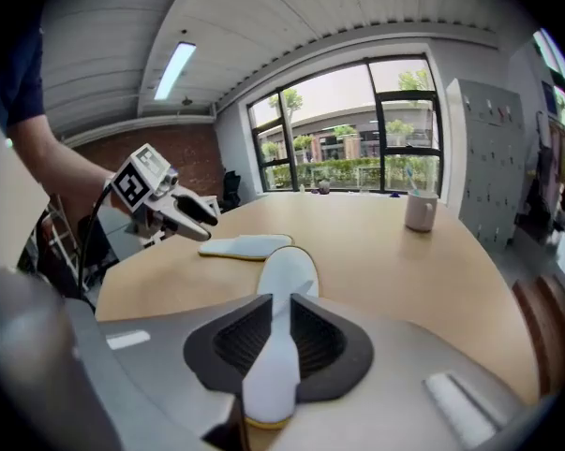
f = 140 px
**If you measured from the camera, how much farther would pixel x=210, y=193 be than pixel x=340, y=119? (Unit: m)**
1.47

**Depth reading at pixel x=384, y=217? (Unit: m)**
0.39

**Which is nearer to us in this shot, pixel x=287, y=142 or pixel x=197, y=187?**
pixel x=287, y=142

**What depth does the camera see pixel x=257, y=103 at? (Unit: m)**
2.43

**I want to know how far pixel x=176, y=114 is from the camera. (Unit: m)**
2.19

